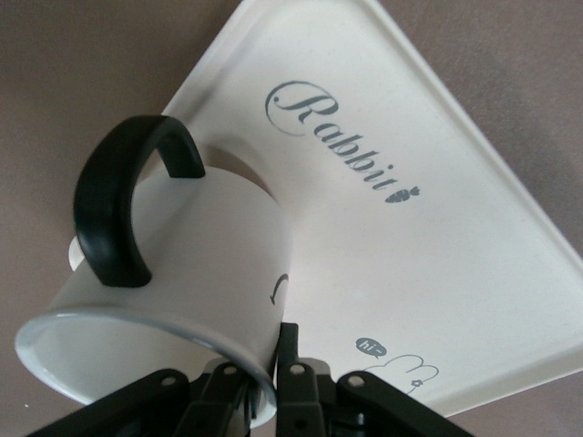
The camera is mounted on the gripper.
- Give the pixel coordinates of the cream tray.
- column 436, row 273
